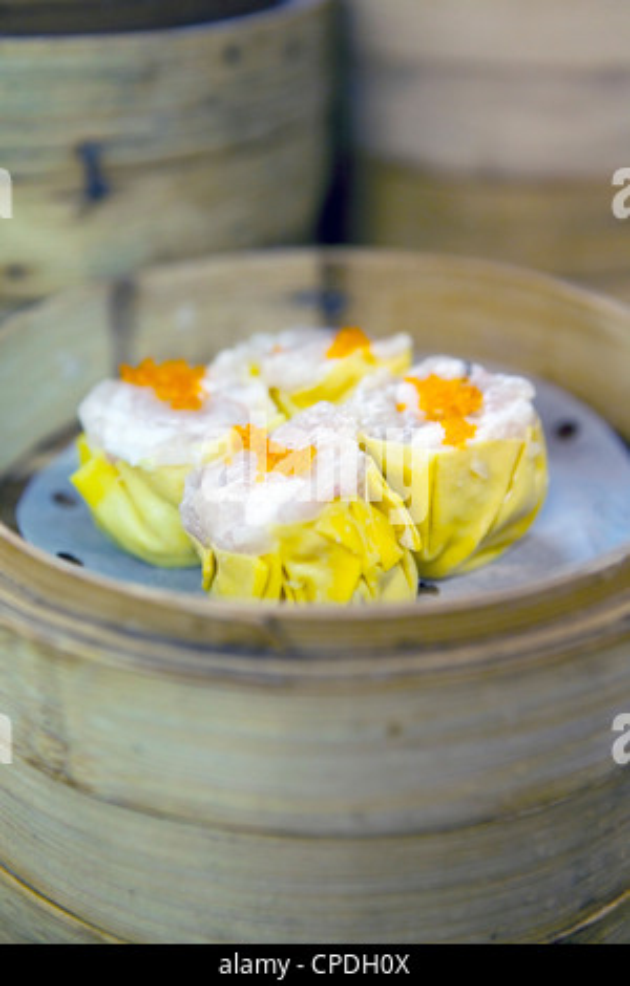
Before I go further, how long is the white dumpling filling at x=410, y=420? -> 4.1 cm.
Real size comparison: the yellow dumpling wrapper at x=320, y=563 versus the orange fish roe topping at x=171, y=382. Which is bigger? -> The yellow dumpling wrapper.
